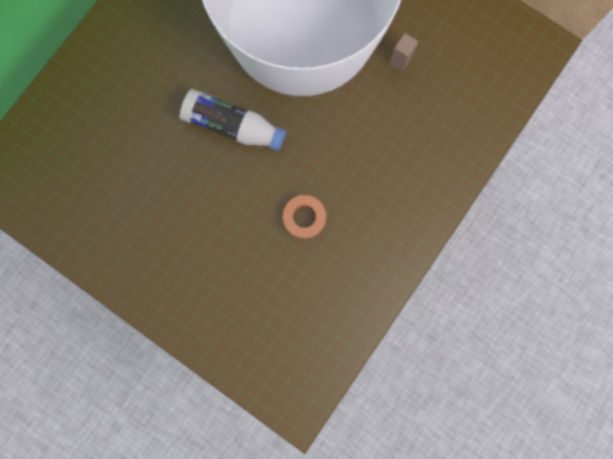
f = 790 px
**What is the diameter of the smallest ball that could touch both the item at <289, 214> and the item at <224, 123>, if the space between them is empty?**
7 cm

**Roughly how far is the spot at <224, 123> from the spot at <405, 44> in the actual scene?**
27 cm

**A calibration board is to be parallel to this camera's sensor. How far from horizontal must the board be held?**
7°

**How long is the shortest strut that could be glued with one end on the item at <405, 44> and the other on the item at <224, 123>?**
18 cm

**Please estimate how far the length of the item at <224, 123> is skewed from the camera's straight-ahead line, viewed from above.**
69°

